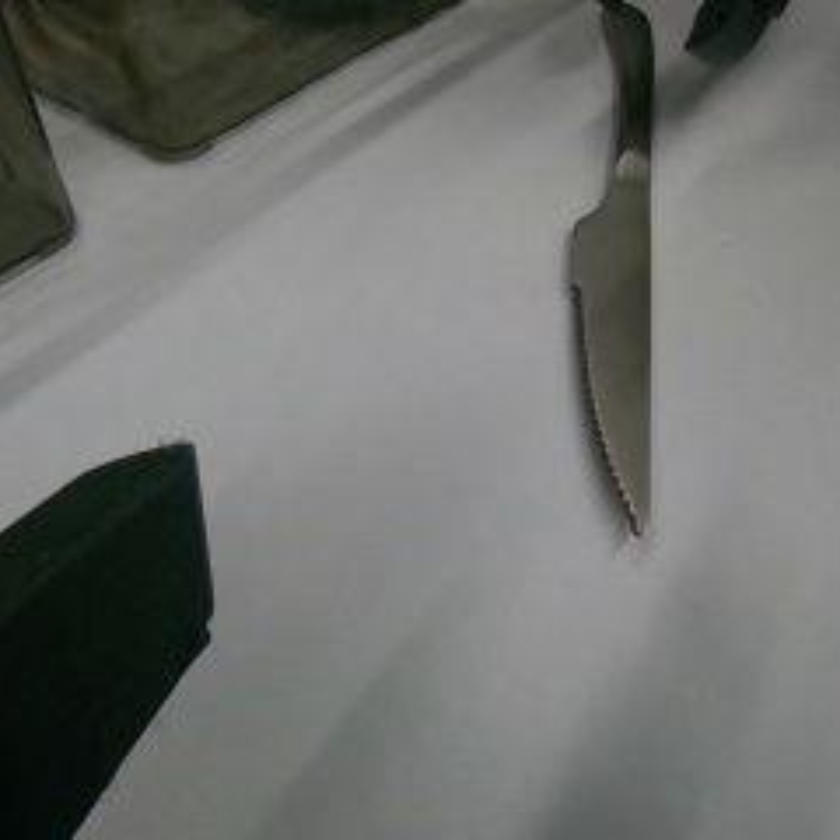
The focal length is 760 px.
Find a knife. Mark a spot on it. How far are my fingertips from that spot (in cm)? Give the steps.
Where the fingertips would meet: pixel (575, 470), depth ≈ 11.4 cm
Knife: pixel (617, 295), depth ≈ 19.4 cm
Ahead = object depth - fingertip depth = 19.4 - 11.4 = 8.0 cm
Right of the fingertips ≈ 1.8 cm
Down from the fingertips ≈ -3.9 cm
Distance = √(ahead² + right² + down²) = √(8.0² + 1.8² + (-3.9)²) = 9.1 cm
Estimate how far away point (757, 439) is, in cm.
17.7
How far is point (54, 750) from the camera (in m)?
0.062
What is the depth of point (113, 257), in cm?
18.6
